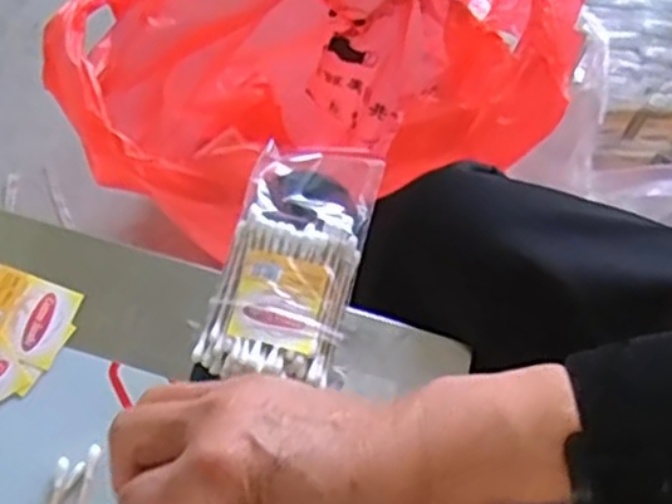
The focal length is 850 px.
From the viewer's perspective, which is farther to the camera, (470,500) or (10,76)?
(10,76)

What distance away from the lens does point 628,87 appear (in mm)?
836

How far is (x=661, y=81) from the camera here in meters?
0.841

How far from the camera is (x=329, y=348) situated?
392 millimetres

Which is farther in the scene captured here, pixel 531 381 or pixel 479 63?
pixel 479 63

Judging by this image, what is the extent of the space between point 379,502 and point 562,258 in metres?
0.146

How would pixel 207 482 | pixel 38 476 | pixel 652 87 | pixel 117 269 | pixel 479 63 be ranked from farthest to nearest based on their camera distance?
pixel 652 87 > pixel 479 63 > pixel 117 269 > pixel 38 476 > pixel 207 482

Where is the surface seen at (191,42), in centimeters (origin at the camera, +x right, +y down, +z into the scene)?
(-12.1, -17.5, 70.6)

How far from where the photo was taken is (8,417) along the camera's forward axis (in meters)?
0.372

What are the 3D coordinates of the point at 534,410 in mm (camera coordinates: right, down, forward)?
(68, 55, 296)

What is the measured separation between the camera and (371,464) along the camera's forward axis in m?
0.297

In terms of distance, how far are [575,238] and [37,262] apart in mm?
250

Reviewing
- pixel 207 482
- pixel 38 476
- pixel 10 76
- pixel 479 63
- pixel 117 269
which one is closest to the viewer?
pixel 207 482

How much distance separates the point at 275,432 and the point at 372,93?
23.01 inches

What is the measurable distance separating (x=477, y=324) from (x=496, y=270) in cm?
2.8

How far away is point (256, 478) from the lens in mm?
291

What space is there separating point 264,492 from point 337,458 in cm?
2.8

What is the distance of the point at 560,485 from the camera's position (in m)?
0.293

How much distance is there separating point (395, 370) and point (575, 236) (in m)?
0.102

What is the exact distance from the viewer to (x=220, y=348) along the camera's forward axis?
384 millimetres

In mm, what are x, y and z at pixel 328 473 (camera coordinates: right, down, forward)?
(-3, 77, 296)

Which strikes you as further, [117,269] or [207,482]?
[117,269]

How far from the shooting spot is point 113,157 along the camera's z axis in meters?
0.627
